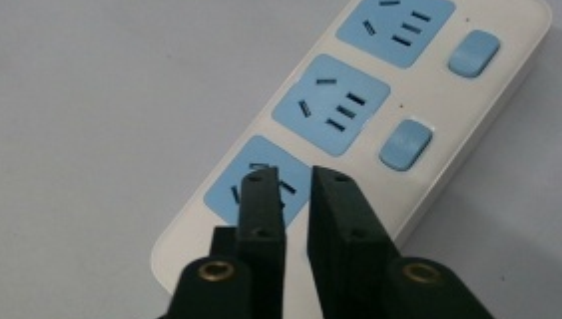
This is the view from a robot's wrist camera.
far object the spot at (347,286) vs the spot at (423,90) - The spot at (423,90).
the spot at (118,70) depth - 24.1 cm.
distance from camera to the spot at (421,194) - 14.6 cm.
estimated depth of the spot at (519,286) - 15.3 cm.
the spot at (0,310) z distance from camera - 20.2 cm.
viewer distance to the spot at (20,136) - 24.3 cm.
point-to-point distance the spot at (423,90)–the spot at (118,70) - 16.7 cm.
